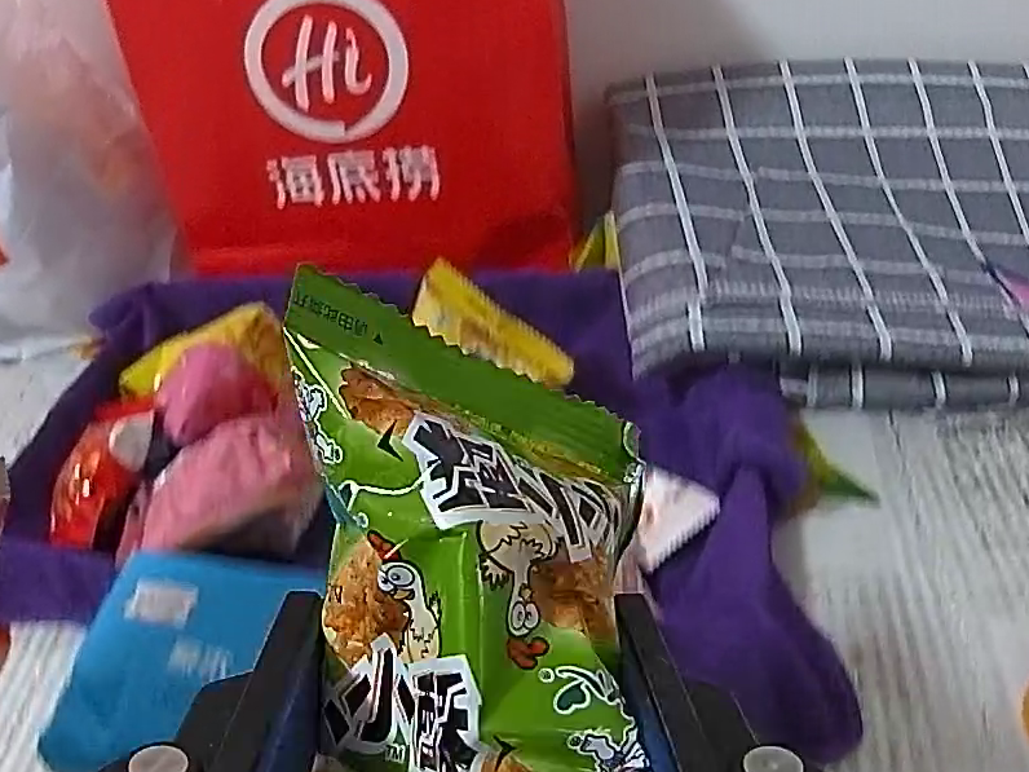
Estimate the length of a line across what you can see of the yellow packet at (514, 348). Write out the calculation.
True size ~ 7.4 cm
Endpoints: (420, 285), (567, 383)
Size in the image = sqrt((567 - 420)**2 + (383 - 285)**2) = 177 px
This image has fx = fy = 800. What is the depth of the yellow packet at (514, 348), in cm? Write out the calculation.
Depth = focal length * true size / size in the image = 800 * 7.4 / 177 = 33.4 cm
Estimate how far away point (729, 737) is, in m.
0.082
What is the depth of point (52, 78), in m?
0.393
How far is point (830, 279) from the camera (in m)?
0.340
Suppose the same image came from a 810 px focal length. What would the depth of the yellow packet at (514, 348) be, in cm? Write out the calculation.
Depth = focal length * true size / size in the image = 810 * 7.4 / 177 = 33.9 cm
